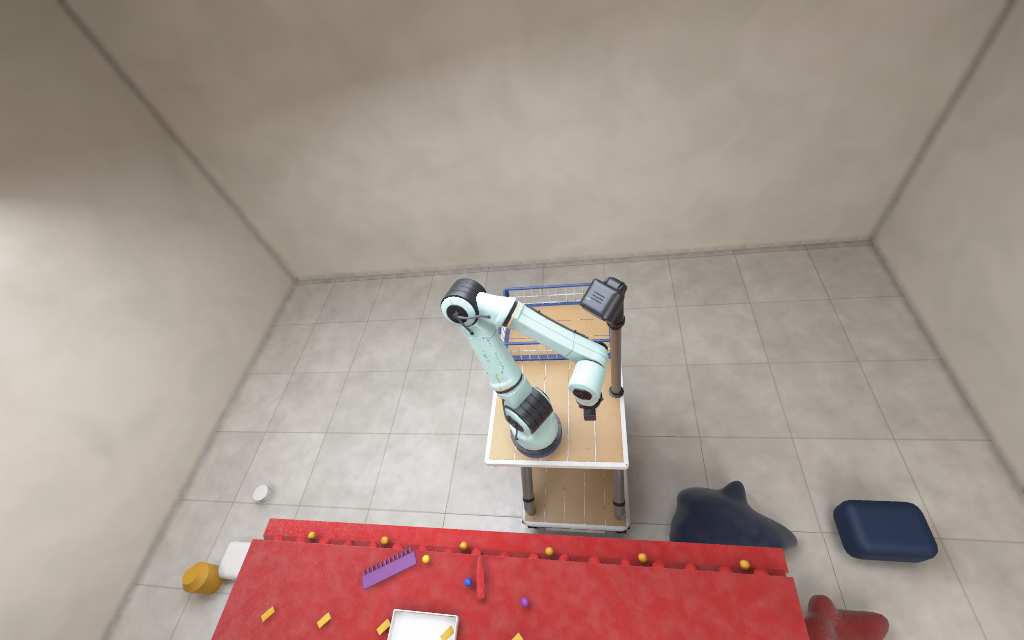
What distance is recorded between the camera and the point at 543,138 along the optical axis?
2.550 meters

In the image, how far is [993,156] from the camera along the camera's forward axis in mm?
1979

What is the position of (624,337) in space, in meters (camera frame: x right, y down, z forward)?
(0.727, 0.113, 2.800)

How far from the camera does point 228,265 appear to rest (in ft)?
10.254

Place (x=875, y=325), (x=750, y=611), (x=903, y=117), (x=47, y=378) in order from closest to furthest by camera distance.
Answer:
(x=750, y=611), (x=47, y=378), (x=903, y=117), (x=875, y=325)

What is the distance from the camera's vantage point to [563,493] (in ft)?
7.028

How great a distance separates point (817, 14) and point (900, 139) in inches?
36.65

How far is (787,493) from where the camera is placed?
81.94 inches

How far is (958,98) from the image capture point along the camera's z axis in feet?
7.068

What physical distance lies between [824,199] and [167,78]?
396.8cm

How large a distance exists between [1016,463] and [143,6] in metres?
4.682

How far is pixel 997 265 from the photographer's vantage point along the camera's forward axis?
1.983m

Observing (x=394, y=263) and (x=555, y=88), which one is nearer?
(x=555, y=88)

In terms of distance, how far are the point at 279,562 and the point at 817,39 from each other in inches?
126.99

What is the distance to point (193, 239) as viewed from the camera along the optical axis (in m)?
2.865

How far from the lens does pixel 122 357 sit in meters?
2.413

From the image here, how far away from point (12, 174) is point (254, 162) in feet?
3.685

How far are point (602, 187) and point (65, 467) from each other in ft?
10.701

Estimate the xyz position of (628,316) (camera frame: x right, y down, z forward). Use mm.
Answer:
(778, -23, 2895)

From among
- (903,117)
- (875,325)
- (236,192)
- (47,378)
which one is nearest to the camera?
(47,378)

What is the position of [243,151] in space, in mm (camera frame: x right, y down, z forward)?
(-1742, -1093, 2812)

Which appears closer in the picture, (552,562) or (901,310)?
(552,562)

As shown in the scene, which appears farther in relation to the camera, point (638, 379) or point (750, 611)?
point (638, 379)
